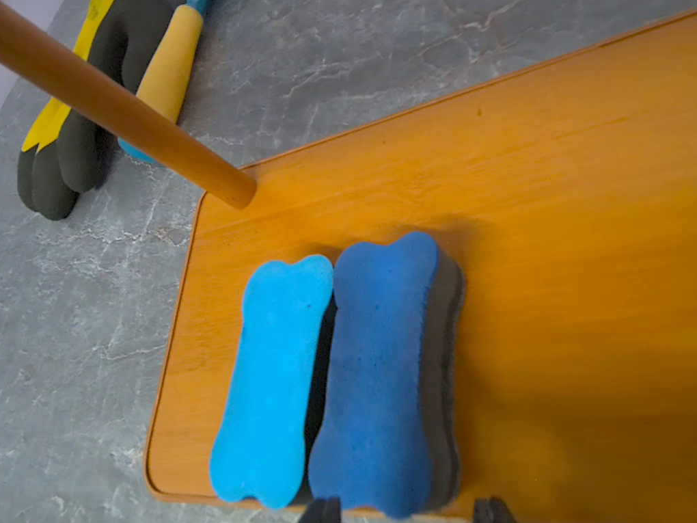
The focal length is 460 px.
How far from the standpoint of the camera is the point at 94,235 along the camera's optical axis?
30.6 cm

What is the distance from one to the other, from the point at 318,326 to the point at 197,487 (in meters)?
0.084

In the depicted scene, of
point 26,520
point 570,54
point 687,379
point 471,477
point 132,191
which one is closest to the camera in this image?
point 687,379

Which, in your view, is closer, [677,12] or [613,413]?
[613,413]

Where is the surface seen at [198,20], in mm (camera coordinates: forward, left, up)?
(313, 95, 145)

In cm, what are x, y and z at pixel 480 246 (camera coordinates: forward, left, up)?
(14.7, -4.4, 0.5)

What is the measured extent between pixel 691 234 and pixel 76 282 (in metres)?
0.313

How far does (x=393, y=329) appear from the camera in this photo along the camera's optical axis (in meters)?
0.124

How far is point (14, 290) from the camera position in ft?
1.113

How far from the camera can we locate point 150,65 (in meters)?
0.293

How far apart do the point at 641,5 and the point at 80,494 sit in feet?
0.978

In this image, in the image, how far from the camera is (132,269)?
26.7 centimetres

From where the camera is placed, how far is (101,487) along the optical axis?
0.219m

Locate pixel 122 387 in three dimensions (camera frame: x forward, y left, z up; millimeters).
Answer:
(235, 107, -57)

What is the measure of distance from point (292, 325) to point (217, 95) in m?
0.186

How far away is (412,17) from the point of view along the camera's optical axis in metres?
0.213

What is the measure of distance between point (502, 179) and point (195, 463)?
0.149 m

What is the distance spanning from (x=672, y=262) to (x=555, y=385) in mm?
44

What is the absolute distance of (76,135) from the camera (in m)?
0.310

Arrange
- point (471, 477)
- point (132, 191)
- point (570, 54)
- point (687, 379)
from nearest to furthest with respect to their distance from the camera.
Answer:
1. point (687, 379)
2. point (471, 477)
3. point (570, 54)
4. point (132, 191)

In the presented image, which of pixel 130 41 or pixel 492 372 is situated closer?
pixel 492 372

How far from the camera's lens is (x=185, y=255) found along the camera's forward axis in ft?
0.806

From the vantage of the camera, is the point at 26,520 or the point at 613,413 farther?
the point at 26,520
